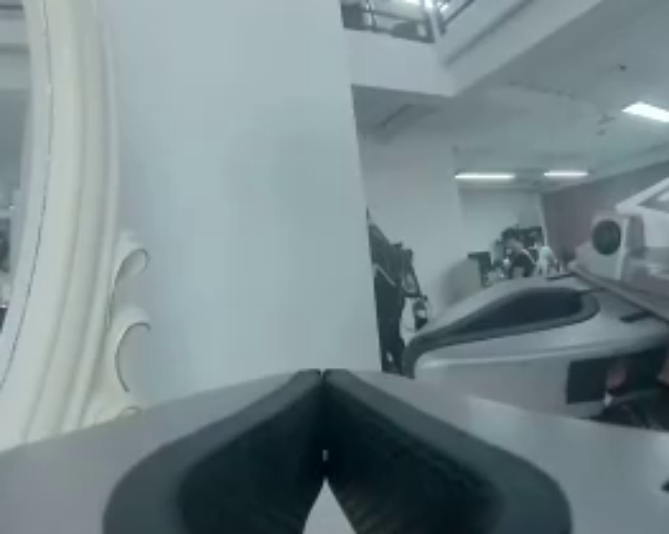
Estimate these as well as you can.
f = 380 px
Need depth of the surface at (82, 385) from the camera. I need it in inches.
Maybe 10.2 in.
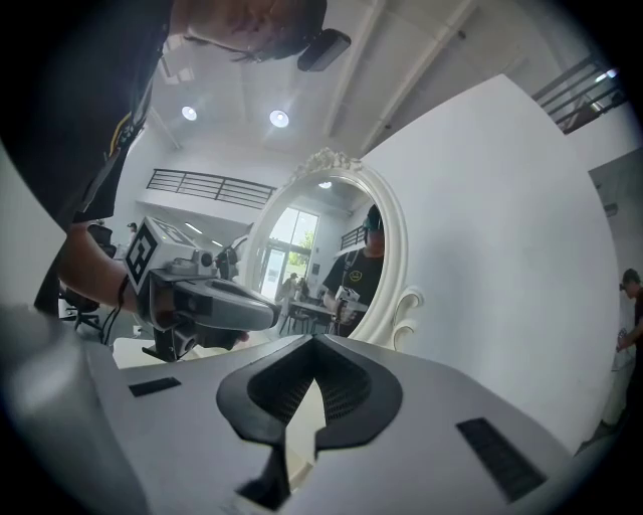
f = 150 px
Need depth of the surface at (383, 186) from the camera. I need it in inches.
Maybe 14.9 in.
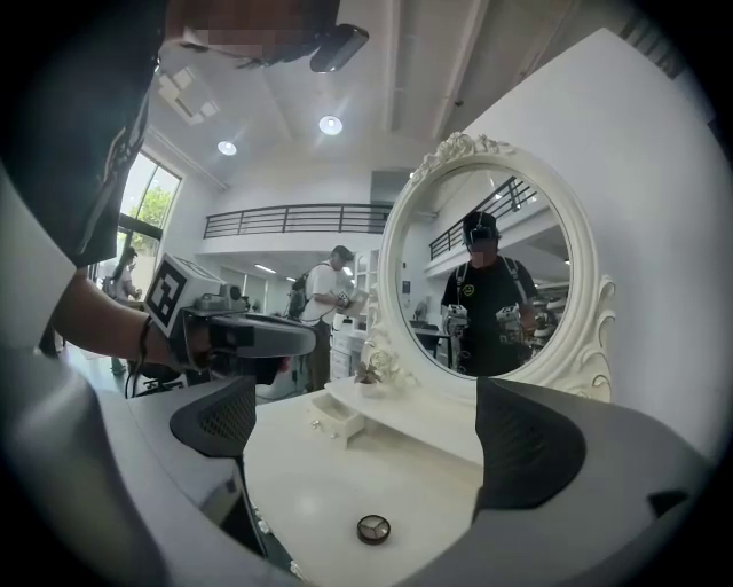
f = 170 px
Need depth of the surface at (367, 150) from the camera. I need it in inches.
Maybe 151.3 in.
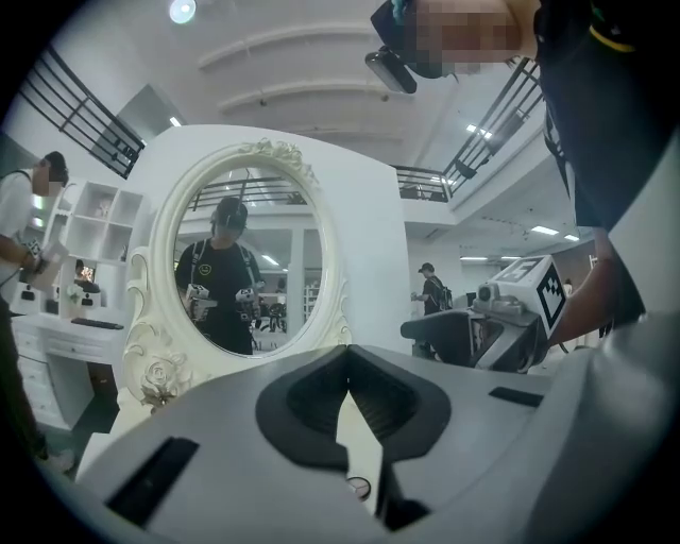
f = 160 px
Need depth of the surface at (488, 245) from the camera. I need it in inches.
Maybe 147.8 in.
